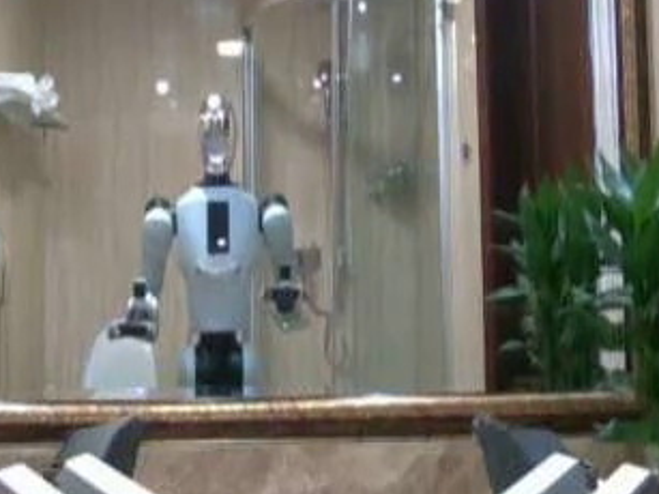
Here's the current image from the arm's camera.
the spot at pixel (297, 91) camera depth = 3.17 m.
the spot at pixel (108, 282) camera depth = 3.12 m.
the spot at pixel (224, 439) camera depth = 0.99 m.
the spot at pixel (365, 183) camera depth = 3.17 m.
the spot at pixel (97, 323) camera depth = 2.83 m.
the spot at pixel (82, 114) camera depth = 3.15 m.
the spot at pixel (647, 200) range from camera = 0.84 m.
